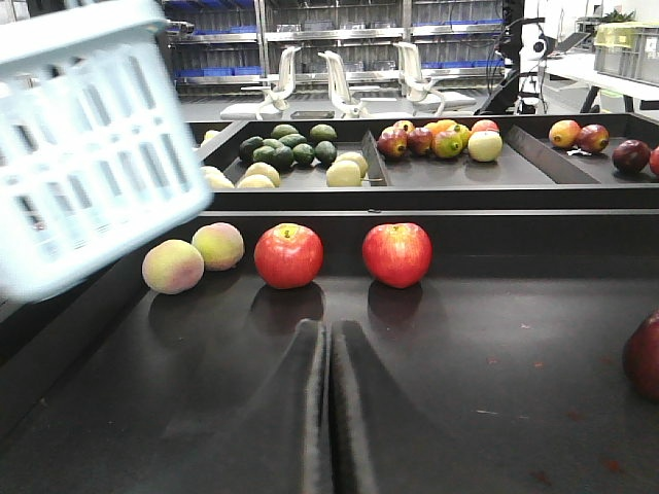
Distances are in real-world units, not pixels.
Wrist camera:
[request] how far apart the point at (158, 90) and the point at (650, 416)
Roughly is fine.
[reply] 53 centimetres.
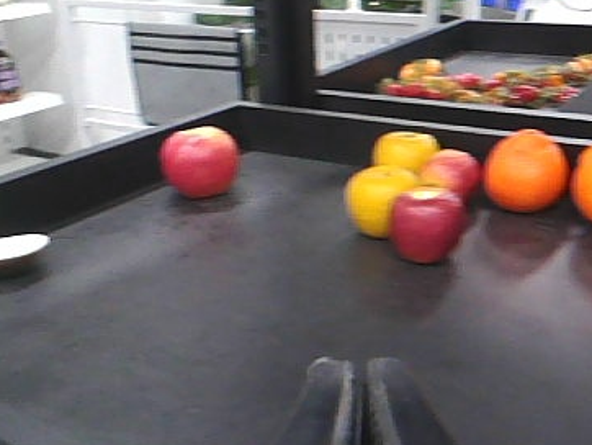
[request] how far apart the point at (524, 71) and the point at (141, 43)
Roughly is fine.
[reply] 121 centimetres.
